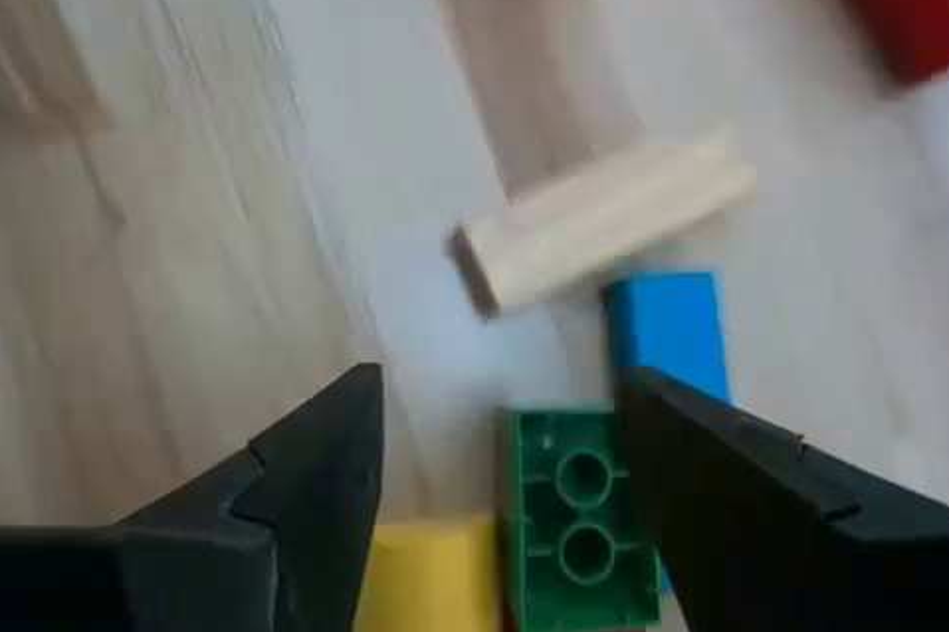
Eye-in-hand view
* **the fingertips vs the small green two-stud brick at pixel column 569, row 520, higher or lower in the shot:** Higher
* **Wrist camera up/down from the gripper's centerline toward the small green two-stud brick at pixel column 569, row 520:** Down
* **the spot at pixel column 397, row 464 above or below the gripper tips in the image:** Below
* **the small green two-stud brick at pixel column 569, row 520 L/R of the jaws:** Right
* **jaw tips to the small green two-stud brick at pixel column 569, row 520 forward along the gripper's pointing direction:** 0.6 inches
